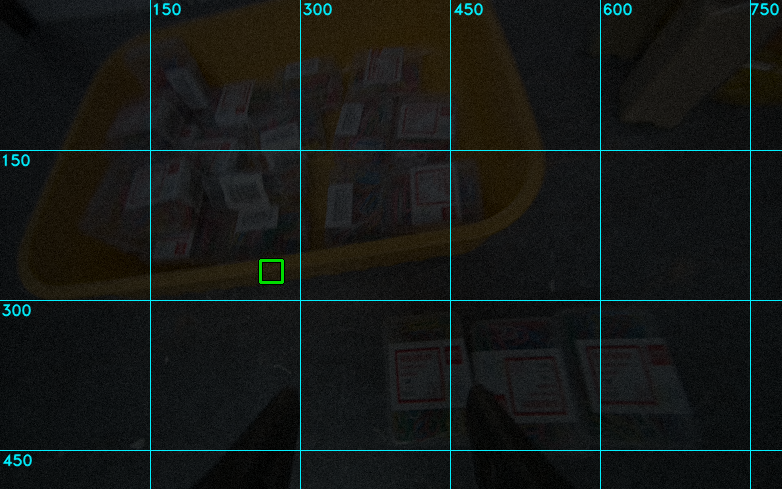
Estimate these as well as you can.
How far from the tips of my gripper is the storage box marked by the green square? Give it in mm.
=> 95
